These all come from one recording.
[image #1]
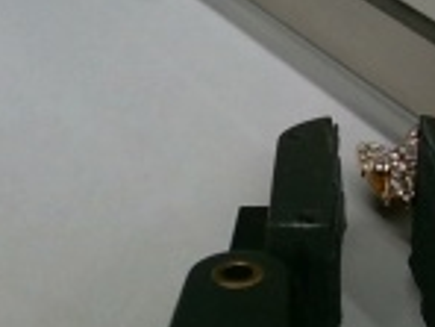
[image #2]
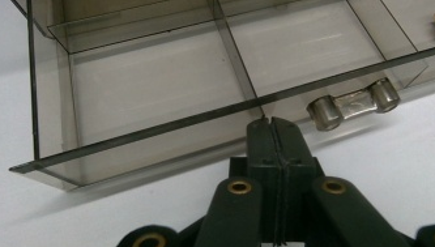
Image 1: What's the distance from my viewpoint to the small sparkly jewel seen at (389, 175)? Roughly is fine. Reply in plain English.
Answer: The camera's distance to the small sparkly jewel seen at (389, 175) comes out to 101 millimeters.
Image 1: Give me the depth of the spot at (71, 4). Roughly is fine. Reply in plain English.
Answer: Relative to the camera, the spot at (71, 4) sits at a depth of 154 millimeters.
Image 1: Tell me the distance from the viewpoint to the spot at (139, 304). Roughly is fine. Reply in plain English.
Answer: The camera depth at the spot at (139, 304) is 116 millimeters.
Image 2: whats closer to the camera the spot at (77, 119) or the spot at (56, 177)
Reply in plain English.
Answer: When the spot at (77, 119) and the spot at (56, 177) are compared by distance to the camera, the closer is the spot at (56, 177).
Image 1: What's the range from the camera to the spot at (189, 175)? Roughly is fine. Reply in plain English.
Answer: From the lens, the spot at (189, 175) is about 126 millimeters away.
